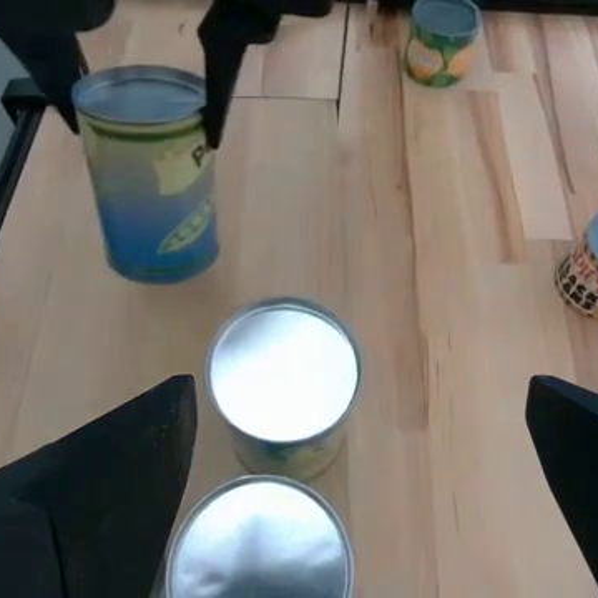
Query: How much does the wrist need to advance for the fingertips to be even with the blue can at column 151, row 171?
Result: 17.0 cm from the fingertips.
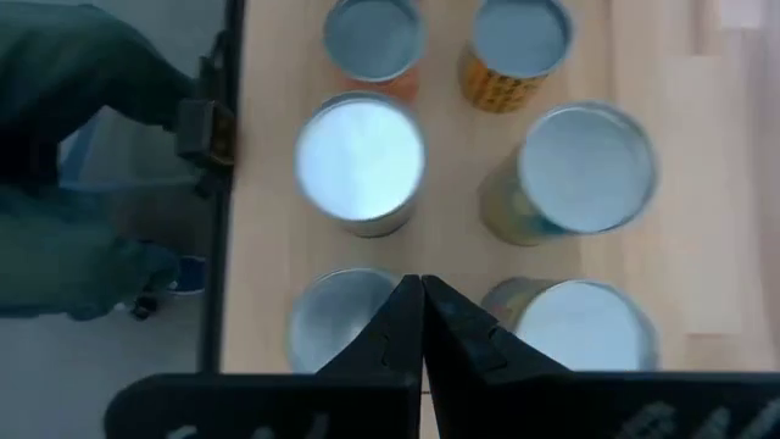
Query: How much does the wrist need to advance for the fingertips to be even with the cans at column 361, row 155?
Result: 10.6 cm from the fingertips.
